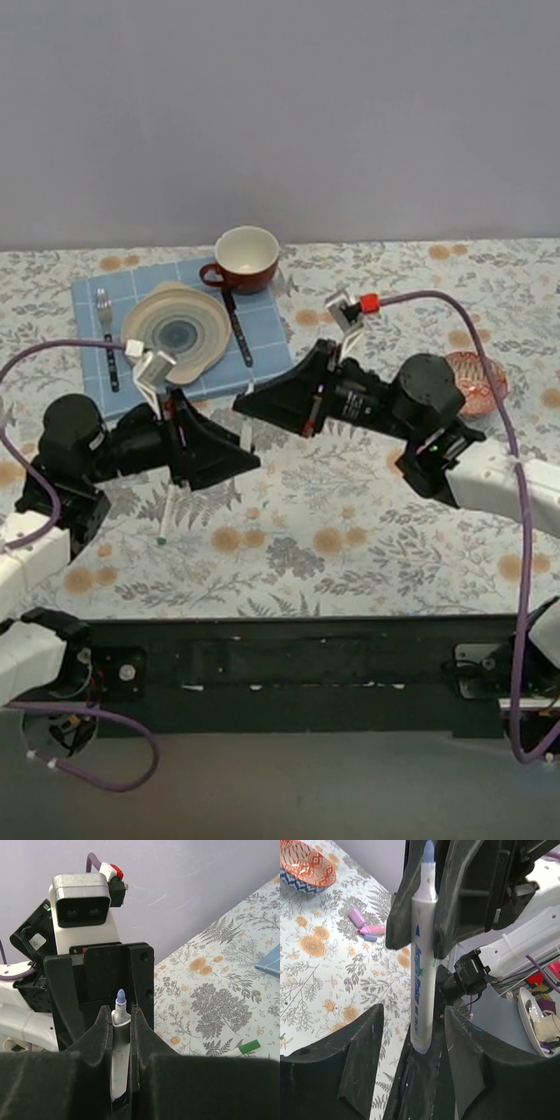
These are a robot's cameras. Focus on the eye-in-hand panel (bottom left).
To line up with the dark green cap seen at (x=249, y=1045), the gripper must shift right.
In camera coordinates, the dark green cap seen at (x=249, y=1045) has a depth of 356 mm.
